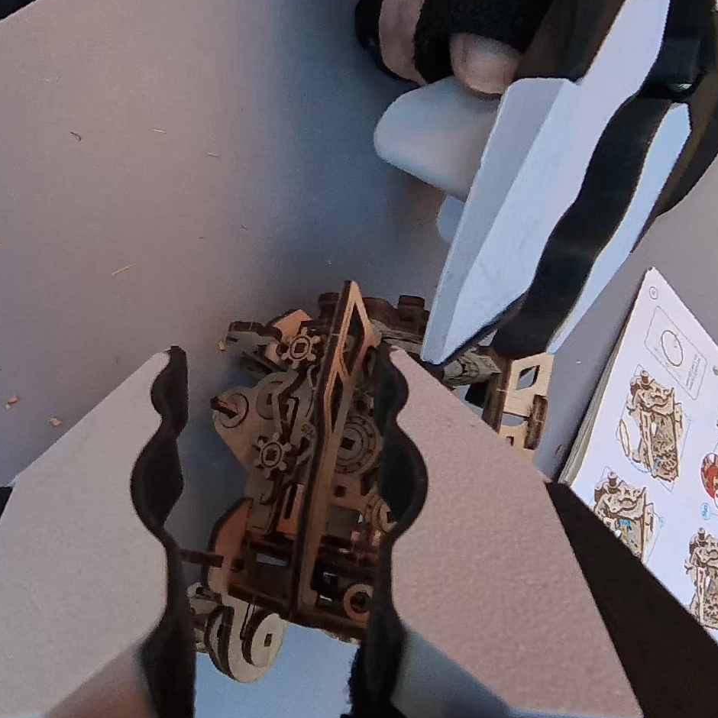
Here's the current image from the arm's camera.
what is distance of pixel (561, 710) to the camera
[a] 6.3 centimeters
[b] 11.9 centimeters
[a]
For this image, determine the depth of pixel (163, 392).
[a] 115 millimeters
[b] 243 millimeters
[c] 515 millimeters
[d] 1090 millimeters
[a]
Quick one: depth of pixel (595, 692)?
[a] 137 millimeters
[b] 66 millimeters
[b]
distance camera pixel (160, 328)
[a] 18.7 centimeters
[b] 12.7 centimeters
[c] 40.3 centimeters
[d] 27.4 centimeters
[a]
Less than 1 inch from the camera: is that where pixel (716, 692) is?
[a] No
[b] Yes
[a]
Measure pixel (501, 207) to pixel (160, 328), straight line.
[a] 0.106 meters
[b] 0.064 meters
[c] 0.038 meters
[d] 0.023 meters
[a]
